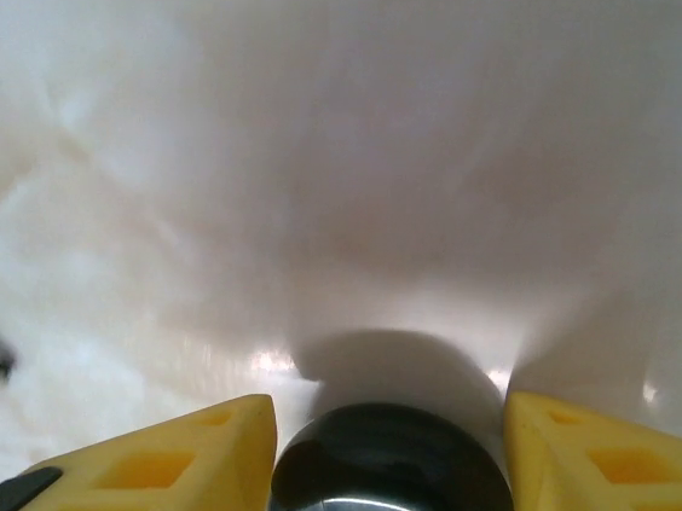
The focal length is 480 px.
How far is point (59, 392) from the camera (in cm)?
11.9
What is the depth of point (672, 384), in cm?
8.2
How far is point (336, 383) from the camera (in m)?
0.098
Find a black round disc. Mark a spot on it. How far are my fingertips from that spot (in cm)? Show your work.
Where the fingertips would meet: pixel (390, 417), depth ~ 9.3 cm
Black round disc: pixel (387, 474), depth ~ 8.0 cm
Ahead = object depth - fingertip depth = 8.0 - 9.3 = -1.3 cm
Right of the fingertips ~ -0.1 cm
Down from the fingertips ~ 0.5 cm
Total distance = sqrt(ahead**2 + right**2 + down**2) = sqrt((-1.3)**2 + (-0.1)**2 + 0.5**2) = 1.4 cm
